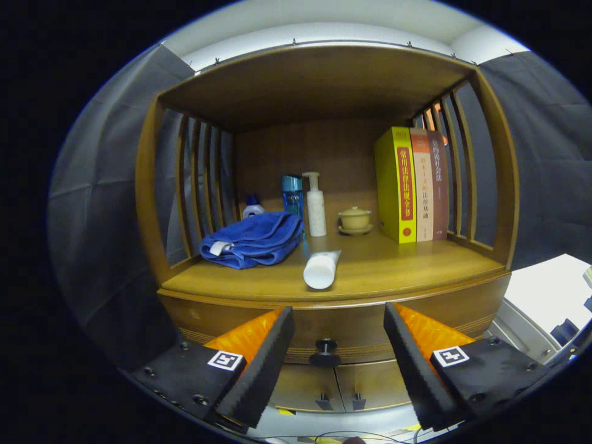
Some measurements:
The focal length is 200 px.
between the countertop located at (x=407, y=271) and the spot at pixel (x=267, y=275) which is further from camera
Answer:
The spot at pixel (x=267, y=275)
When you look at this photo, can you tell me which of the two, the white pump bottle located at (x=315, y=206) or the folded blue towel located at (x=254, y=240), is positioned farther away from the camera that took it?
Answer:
The white pump bottle
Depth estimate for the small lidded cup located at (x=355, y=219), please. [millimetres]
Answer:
453 millimeters
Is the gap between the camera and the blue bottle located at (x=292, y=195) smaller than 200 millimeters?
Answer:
No
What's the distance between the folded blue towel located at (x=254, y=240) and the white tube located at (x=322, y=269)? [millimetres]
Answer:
163 millimeters
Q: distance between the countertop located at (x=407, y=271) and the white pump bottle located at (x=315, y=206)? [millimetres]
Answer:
311 millimeters
